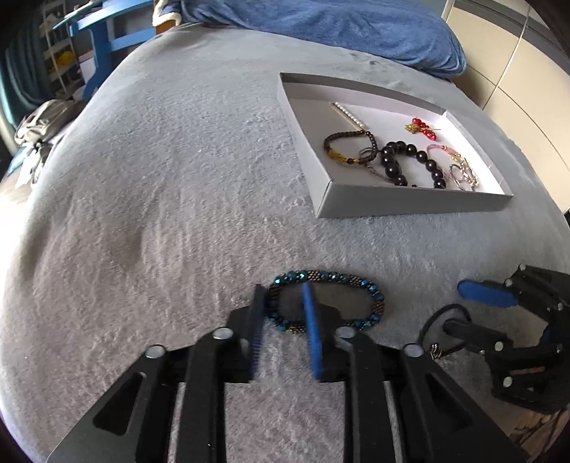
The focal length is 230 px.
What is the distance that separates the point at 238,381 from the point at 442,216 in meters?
0.210

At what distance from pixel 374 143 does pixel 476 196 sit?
11.8 centimetres

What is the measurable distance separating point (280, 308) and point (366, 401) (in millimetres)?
79

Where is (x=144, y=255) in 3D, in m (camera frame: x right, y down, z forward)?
(-0.088, 0.015, 0.121)

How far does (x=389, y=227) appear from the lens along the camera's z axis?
158 mm

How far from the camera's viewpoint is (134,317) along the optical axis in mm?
99

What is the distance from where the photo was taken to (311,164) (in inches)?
5.69

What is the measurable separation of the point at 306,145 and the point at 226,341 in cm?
12.6

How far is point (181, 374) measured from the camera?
62mm

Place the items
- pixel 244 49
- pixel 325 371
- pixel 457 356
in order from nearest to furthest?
pixel 325 371
pixel 457 356
pixel 244 49

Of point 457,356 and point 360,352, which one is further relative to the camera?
point 457,356

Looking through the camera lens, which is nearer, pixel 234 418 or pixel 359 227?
pixel 234 418

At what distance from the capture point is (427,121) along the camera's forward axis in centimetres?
28.4

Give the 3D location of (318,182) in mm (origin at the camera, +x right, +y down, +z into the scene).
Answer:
(21, -31, 137)

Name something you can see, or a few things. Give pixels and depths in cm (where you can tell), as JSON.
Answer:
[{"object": "white tray", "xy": [413, 206], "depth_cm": 15.5}, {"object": "blue beaded bracelet", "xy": [324, 277]}, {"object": "grey bedspread", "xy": [176, 213], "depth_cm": 14.1}]

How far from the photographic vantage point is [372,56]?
566mm

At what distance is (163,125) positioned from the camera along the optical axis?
0.186 m

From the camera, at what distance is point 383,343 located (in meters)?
0.113
